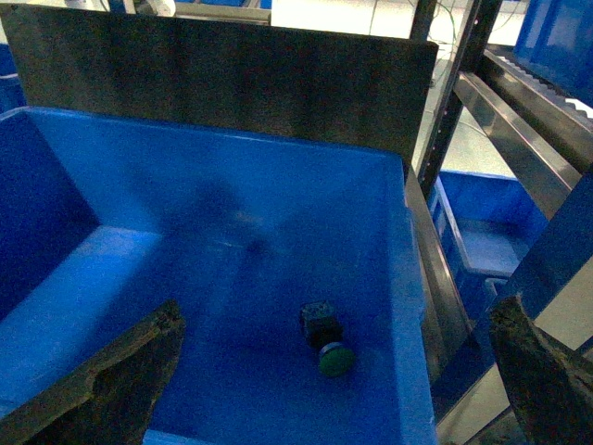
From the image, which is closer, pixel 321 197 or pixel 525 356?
pixel 525 356

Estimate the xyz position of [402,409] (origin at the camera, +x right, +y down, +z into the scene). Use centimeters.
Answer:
(4.8, 8.6, 17.7)

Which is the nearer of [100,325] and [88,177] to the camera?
[100,325]

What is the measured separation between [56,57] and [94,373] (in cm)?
47.9

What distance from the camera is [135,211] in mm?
507

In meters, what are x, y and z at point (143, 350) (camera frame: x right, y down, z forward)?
(-0.034, 0.027, 0.081)

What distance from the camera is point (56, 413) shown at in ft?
0.21

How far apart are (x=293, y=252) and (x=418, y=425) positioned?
33.8 cm

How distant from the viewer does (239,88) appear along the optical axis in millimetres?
404

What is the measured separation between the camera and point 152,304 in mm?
434

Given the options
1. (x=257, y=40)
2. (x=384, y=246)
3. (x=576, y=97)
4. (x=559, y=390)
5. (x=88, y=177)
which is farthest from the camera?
(x=576, y=97)

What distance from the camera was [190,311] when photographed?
429 millimetres

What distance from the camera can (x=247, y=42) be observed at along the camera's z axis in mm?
378

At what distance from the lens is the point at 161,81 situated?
415 millimetres

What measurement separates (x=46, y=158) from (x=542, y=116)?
64.2 cm

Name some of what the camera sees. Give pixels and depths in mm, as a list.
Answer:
- green button (335,357): 354 mm

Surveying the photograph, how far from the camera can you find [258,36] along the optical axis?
14.70 inches

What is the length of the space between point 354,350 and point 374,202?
0.16 meters
